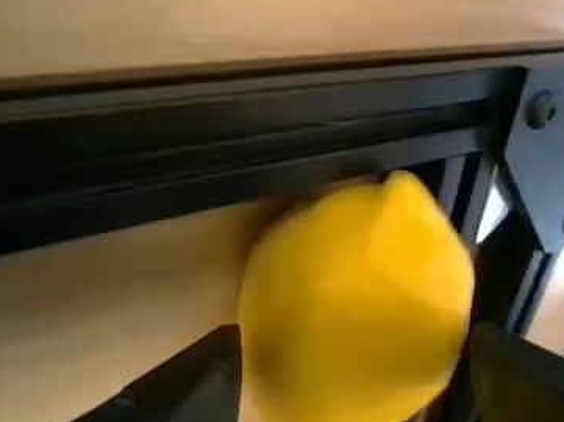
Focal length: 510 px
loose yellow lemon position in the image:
(353, 321)
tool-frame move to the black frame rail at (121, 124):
left 2 inches, then up 2 inches, then back 0 inches
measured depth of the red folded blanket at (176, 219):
not found
